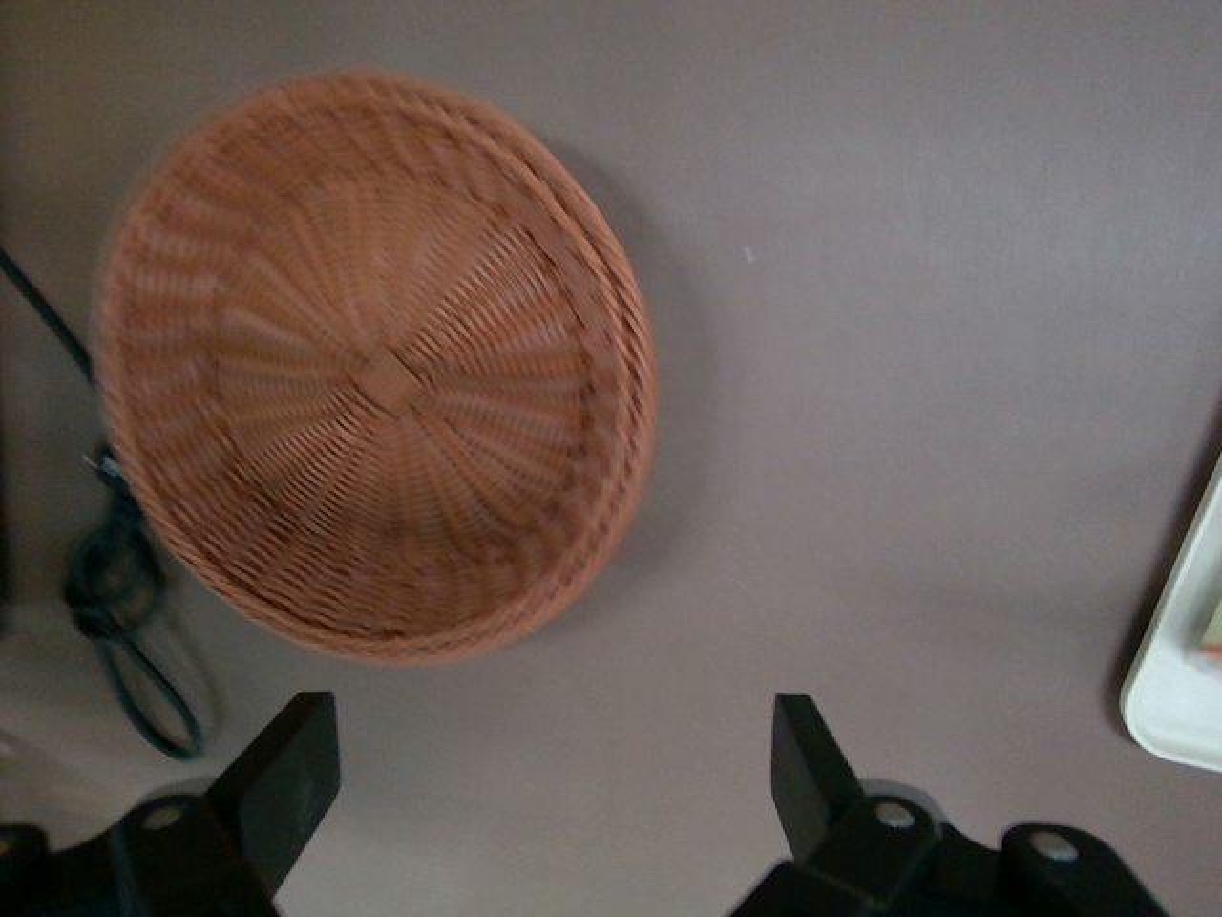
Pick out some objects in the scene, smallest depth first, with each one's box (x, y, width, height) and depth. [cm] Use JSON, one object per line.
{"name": "white tray", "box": [1121, 460, 101, 312], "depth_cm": 39.9}
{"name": "brown wicker basket", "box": [95, 73, 560, 588], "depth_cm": 39.9}

